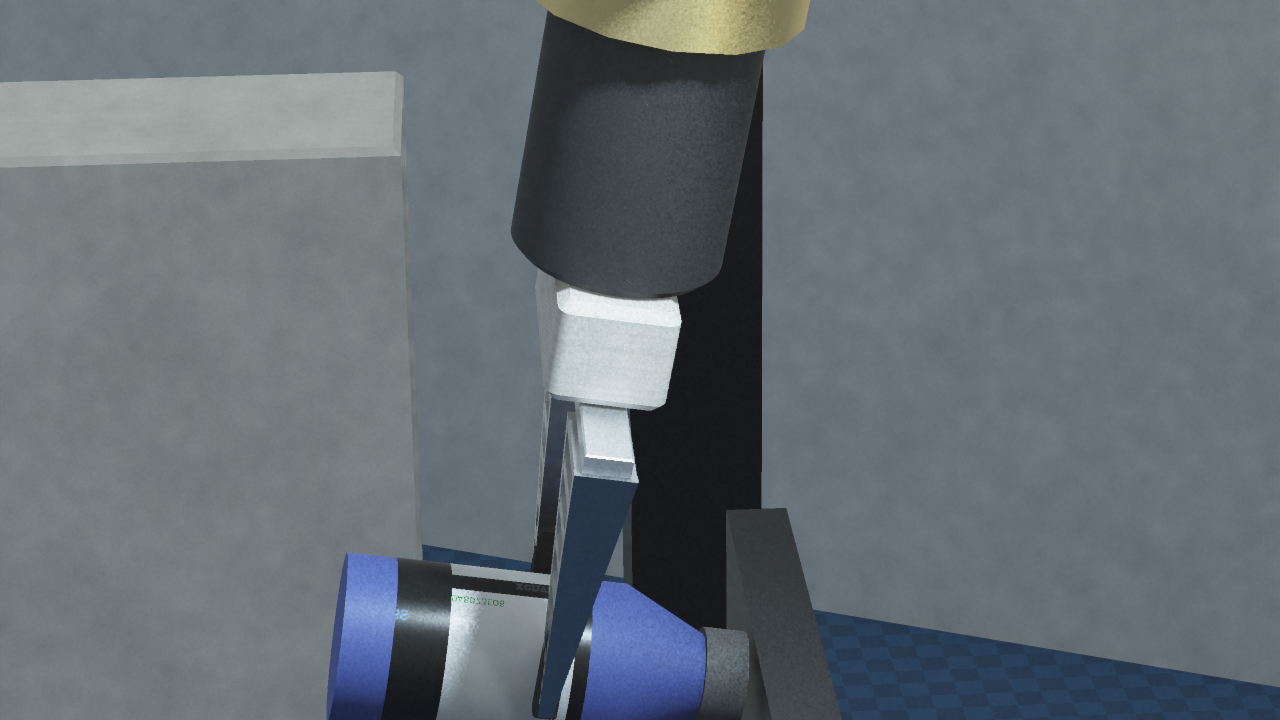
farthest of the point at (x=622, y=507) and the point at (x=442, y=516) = point at (x=442, y=516)
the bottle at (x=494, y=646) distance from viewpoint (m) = 0.92
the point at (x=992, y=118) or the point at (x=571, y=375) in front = point at (x=571, y=375)
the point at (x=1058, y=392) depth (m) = 2.87
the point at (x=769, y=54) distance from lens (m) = 2.87
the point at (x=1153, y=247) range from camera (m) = 2.79
